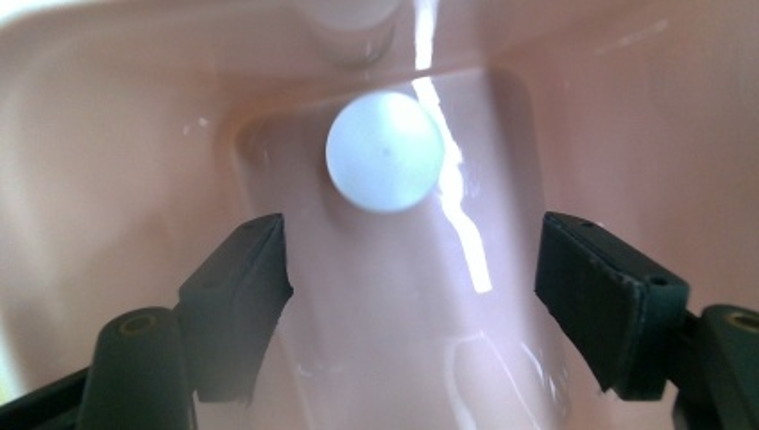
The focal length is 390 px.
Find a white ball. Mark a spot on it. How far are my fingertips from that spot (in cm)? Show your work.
Where the fingertips would meet: pixel (409, 237), depth ≈ 11.2 cm
White ball: pixel (385, 147), depth ≈ 13.5 cm
Ahead = object depth - fingertip depth = 13.5 - 11.2 = 2.3 cm
Right of the fingertips ≈ -0.6 cm
Down from the fingertips ≈ -3.0 cm
Total distance = sqrt(ahead^2 + right^2 + down^2) = sqrt(2.3^2 + (-0.6)^2 + (-3.0)^2) = 3.8 cm
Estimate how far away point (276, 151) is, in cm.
18.3
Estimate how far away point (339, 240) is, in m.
0.19
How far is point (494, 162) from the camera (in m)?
0.19
